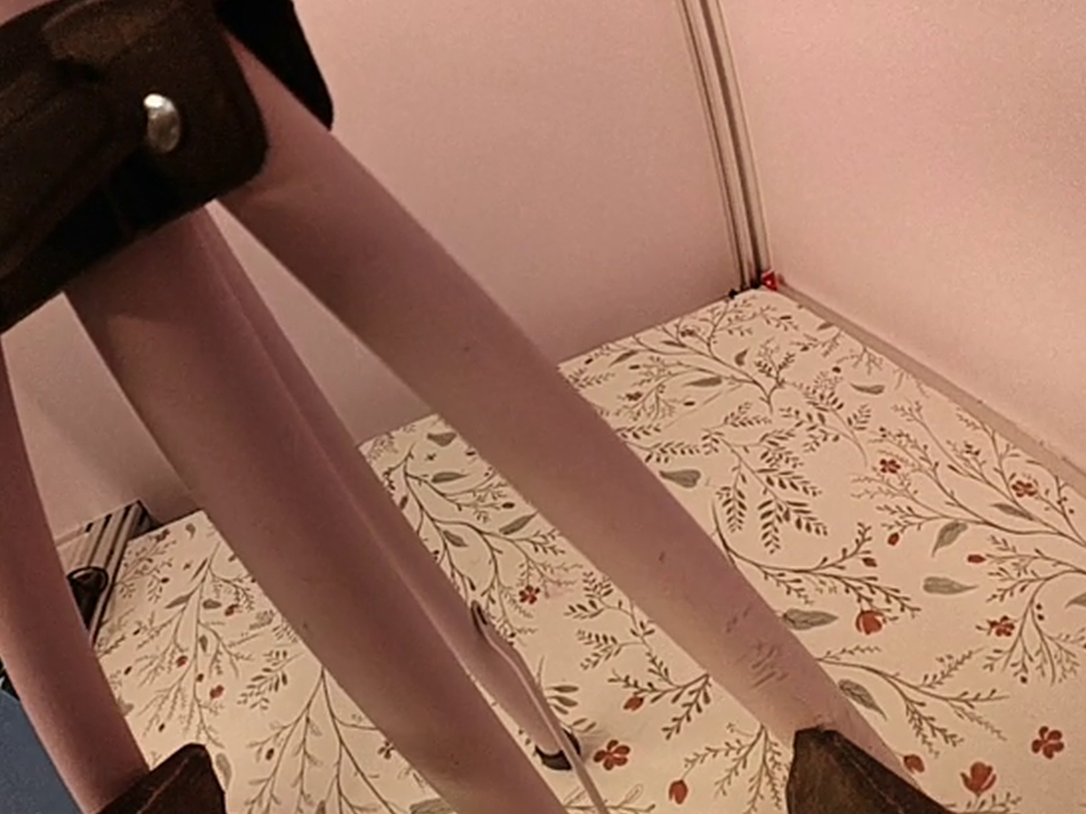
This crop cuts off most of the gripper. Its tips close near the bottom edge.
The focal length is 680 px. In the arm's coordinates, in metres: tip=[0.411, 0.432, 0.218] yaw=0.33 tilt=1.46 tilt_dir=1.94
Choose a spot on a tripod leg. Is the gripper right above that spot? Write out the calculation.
Tripod leg: at (368, 651)
Spot straight below the gripper: (511, 786)
Offset right in the image ≈ -0.008 m
Offset up in the image ≈ 0.002 m
Image right, in the arm's axes = (cos(yaw), sin(yaw)) = (cos(0.33), sin(0.33)) = (0.946, 0.324)
Image up, in the arm's axes = (-sin(yaw), cos(yaw)) = (-0.324, 0.946)
Move = offset right × image right + offset up × image up = -0.008 × (0.946, 0.324) + 0.002 × (-0.324, 0.946) = (-0.008, -0.001) m
Target = tip + move = (0.411, 0.432) + (-0.008, -0.001) = (0.403, 0.431) m
Distance to move = √((-0.008)² + (-0.001)²) = 0.008 m
Lined up (within 0.02 m)? 0.008 < 0.02, so yes
